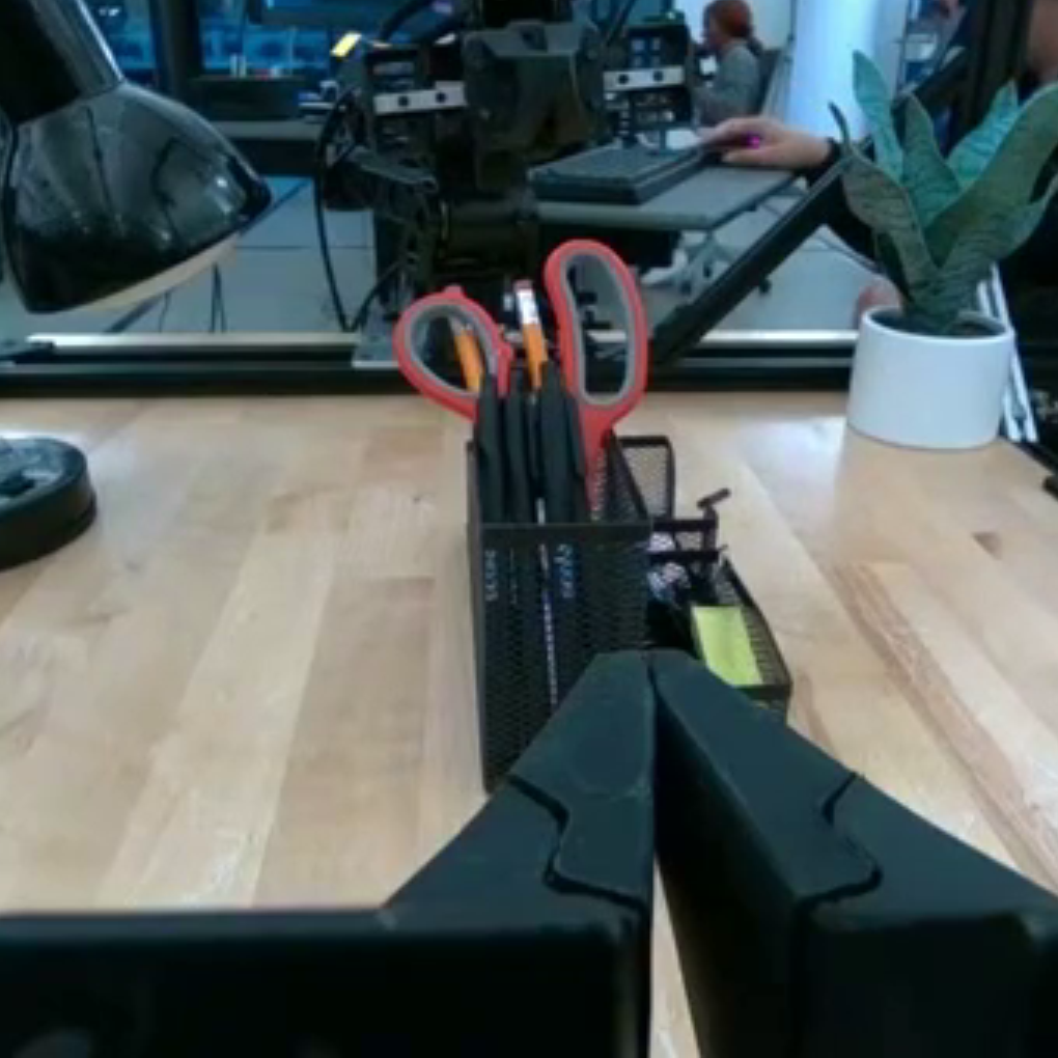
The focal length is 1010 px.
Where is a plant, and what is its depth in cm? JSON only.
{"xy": [953, 206], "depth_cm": 60.5}
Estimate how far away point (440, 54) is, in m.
0.55
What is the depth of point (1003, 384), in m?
0.66
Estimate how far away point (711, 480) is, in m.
0.60
